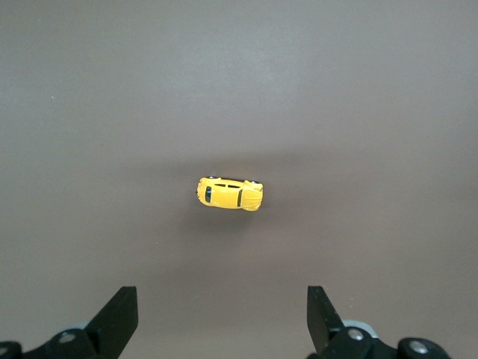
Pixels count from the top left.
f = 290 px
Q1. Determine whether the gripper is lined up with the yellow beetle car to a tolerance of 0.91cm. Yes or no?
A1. No.

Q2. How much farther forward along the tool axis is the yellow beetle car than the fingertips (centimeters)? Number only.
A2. 28.6

